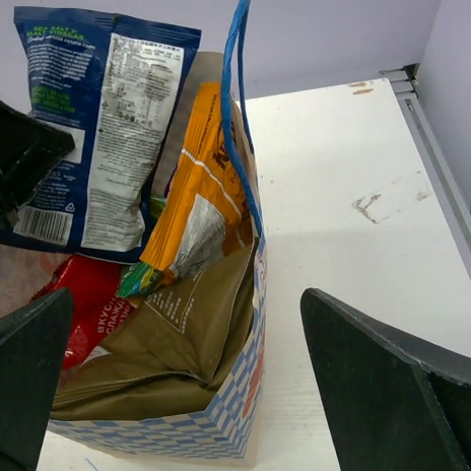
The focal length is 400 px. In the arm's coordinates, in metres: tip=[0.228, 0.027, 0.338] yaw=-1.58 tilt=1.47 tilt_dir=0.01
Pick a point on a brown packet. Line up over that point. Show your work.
Brown packet: pixel (131, 383)
Where the gripper would land: (226, 379)
Gap right in the picture ~ -0.051 m
Gap up in the picture ~ -0.004 m
Picture right, in the arm's axes = (cos(yaw), sin(yaw)) = (cos(-1.58), sin(-1.58)) = (-0.009, -1.000)
Picture up, in the arm's axes = (-sin(yaw), cos(yaw)) = (1.000, -0.009)
Move = gap right * picture right + gap up * picture up = -0.051 * (-0.009, -1.000) + (-0.004) * (1.000, -0.009) = (-0.004, 0.051) m
New position = tip + move = (0.228, 0.027) + (-0.004, 0.051) = (0.224, 0.078) m
Length of the move = sqrt((-0.004)**2 + 0.051**2) = 0.051 m
Lined up to begin with (within 0.02 m)? 0.051 >= 0.02, so no
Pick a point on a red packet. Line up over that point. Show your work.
Red packet: pixel (92, 279)
Where the gripper would land: (226, 379)
Gap right in the picture ~ -0.118 m
Gap up in the picture ~ 0.105 m
Picture right, in the arm's axes = (cos(yaw), sin(yaw)) = (cos(-1.58), sin(-1.58)) = (-0.009, -1.000)
Picture up, in the arm's axes = (-sin(yaw), cos(yaw)) = (1.000, -0.009)
Move = gap right * picture right + gap up * picture up = -0.118 * (-0.009, -1.000) + 0.105 * (1.000, -0.009) = (0.106, 0.117) m
New position = tip + move = (0.228, 0.027) + (0.106, 0.117) = (0.334, 0.144) m
Length of the move = sqrt(0.106**2 + 0.117**2) = 0.158 m
Lined up to begin with (within 0.02 m)? 0.158 >= 0.02, so no
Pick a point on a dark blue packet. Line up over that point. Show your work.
Dark blue packet: pixel (108, 73)
Where the gripper would land: (226, 379)
Gap right in the picture ~ -0.064 m
Gap up in the picture ~ 0.196 m
Picture right, in the arm's axes = (cos(yaw), sin(yaw)) = (cos(-1.58), sin(-1.58)) = (-0.009, -1.000)
Picture up, in the arm's axes = (-sin(yaw), cos(yaw)) = (1.000, -0.009)
Move = gap right * picture right + gap up * picture up = -0.064 * (-0.009, -1.000) + 0.196 * (1.000, -0.009) = (0.197, 0.062) m
New position = tip + move = (0.228, 0.027) + (0.197, 0.062) = (0.425, 0.089) m
Length of the move = sqrt(0.197**2 + 0.062**2) = 0.207 m
Lined up to begin with (within 0.02 m)? 0.207 >= 0.02, so no
